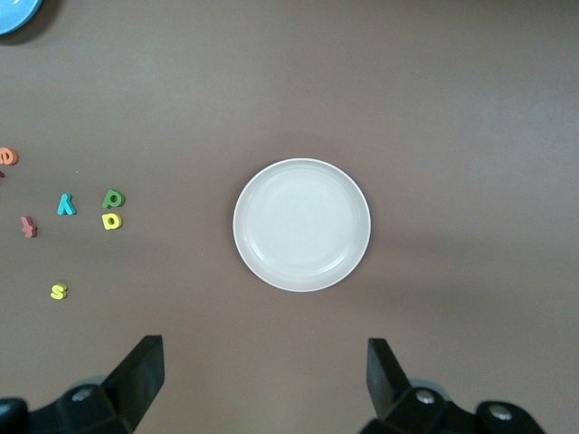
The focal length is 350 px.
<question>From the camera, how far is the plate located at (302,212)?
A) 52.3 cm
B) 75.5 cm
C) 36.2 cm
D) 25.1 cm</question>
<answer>A) 52.3 cm</answer>
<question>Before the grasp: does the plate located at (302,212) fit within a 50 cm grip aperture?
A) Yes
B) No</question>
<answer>A) Yes</answer>
